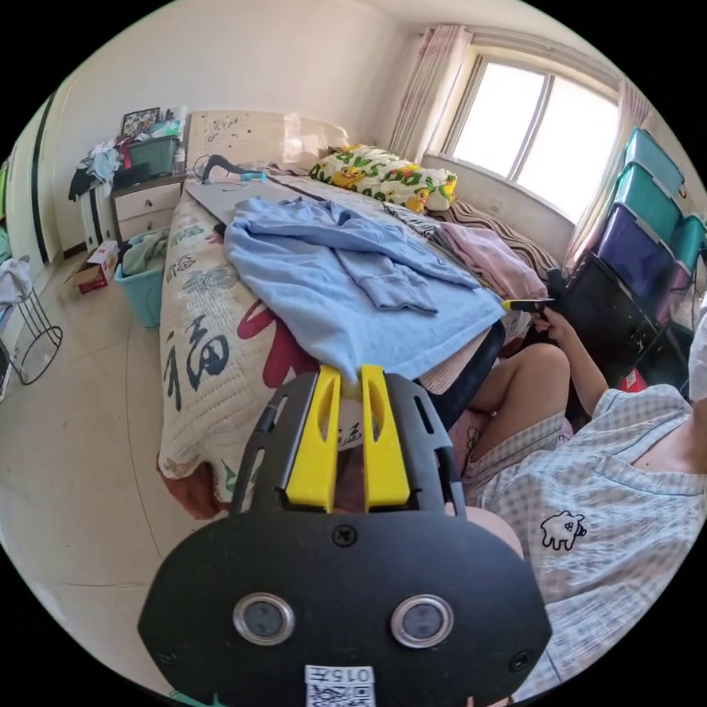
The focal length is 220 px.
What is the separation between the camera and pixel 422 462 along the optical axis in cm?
6.9

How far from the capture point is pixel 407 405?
9.3 centimetres

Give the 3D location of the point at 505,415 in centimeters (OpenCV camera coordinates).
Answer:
(40.2, 15.9, 49.5)

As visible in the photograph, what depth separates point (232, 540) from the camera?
4.0 centimetres

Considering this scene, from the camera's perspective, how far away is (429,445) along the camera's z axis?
75 mm

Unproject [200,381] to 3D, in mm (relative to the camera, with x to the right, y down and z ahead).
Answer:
(-155, 28, 193)

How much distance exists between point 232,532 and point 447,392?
0.32 m

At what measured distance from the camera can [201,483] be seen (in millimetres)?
277

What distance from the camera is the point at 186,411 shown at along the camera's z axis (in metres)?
0.18

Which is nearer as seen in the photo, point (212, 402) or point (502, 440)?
point (212, 402)

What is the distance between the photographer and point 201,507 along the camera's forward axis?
0.28 meters

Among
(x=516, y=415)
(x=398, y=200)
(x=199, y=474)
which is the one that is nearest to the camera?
(x=199, y=474)

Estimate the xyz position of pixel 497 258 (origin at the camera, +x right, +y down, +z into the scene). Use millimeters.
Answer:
(510, -339, 658)

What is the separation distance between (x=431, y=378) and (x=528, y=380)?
1.214 feet

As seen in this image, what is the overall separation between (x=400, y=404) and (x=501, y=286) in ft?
2.50

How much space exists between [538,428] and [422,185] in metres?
1.58

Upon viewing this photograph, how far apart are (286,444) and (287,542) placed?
0.04 meters

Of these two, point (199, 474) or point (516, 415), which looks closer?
point (199, 474)

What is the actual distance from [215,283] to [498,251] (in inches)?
34.94

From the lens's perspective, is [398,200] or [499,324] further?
[398,200]

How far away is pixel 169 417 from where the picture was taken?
0.629 feet

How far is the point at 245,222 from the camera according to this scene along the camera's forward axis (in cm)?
36.2

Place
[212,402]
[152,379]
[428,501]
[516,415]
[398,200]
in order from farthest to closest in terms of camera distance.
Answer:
[398,200] > [152,379] > [516,415] > [212,402] > [428,501]
